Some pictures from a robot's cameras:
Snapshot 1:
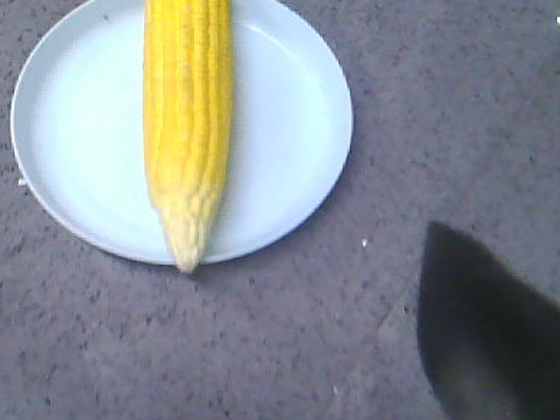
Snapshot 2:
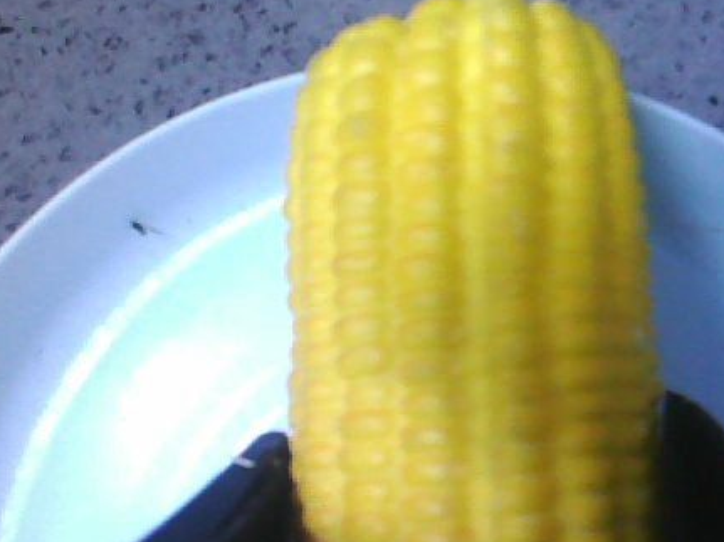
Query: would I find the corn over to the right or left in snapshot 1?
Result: Left.
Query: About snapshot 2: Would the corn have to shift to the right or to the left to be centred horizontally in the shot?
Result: Left.
